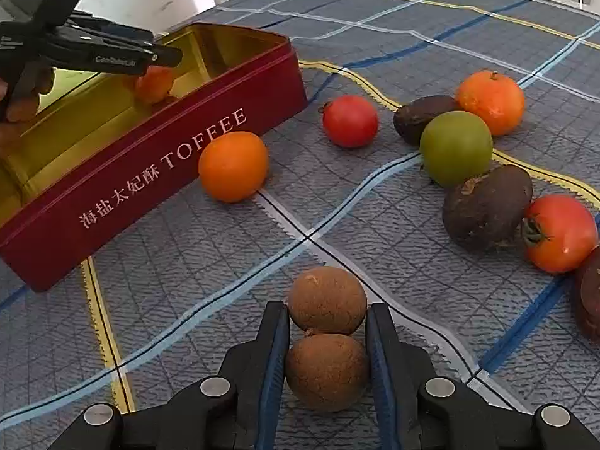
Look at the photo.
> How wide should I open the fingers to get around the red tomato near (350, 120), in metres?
0.032 m
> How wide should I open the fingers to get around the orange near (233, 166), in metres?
0.038 m
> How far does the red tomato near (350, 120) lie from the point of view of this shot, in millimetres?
209 mm
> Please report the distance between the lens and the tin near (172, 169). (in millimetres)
221 mm
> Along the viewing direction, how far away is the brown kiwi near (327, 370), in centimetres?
9.9 cm
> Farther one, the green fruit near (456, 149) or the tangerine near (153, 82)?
The tangerine
